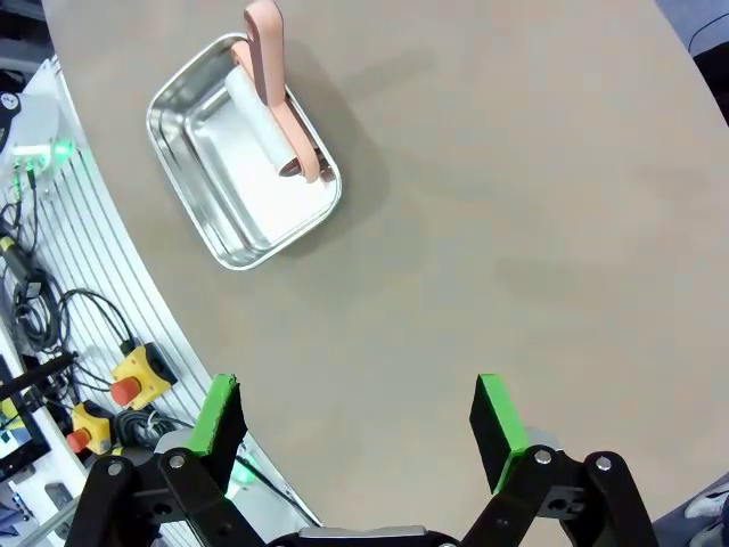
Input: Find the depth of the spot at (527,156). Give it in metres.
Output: 0.325 metres
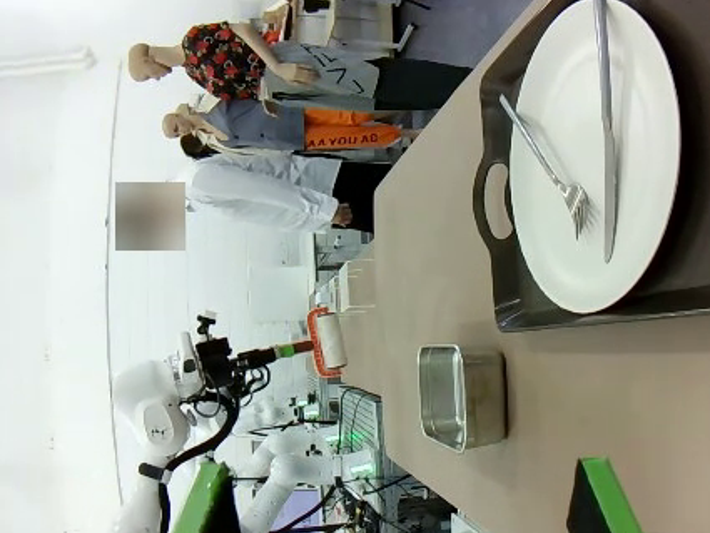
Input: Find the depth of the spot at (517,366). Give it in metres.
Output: 0.649 metres
